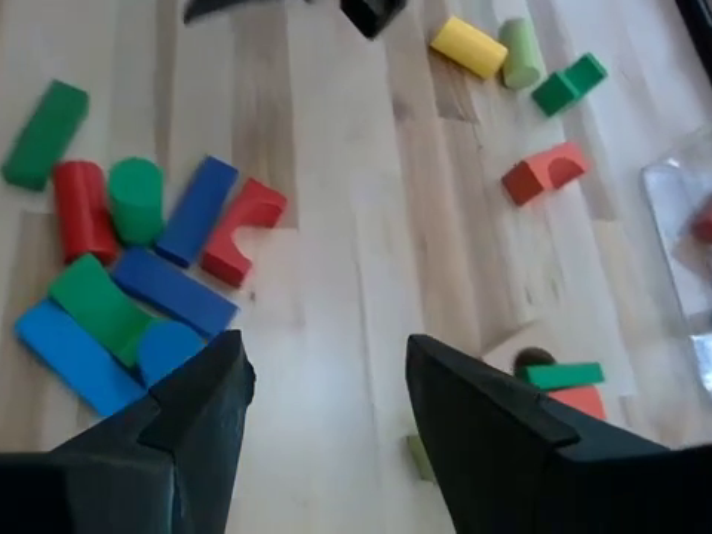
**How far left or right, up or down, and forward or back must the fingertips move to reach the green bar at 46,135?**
Left by 6.4 in, up by 1.1 in, forward by 8.4 in

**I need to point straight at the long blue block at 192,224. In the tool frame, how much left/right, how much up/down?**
Left by 2.8 in, down by 1.0 in

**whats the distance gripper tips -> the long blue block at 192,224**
8.4 in

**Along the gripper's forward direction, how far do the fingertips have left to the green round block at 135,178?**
6.3 in

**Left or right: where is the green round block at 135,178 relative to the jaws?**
Left

